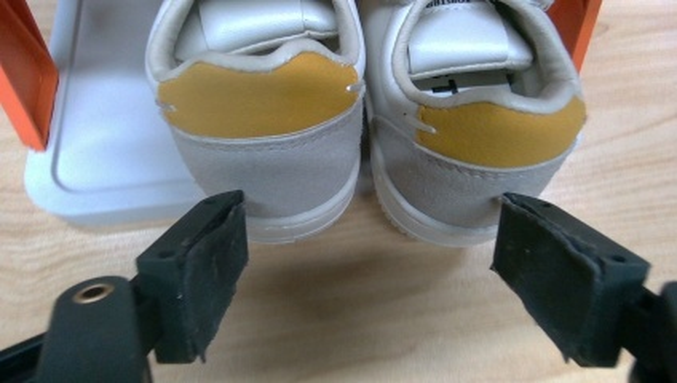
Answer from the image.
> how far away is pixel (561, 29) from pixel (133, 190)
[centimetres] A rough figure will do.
20
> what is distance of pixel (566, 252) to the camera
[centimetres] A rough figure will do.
7
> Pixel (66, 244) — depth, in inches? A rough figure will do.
5
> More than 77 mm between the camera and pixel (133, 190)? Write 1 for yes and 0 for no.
1
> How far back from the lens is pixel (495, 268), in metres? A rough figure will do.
0.09
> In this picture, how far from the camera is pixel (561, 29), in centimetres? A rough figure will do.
16
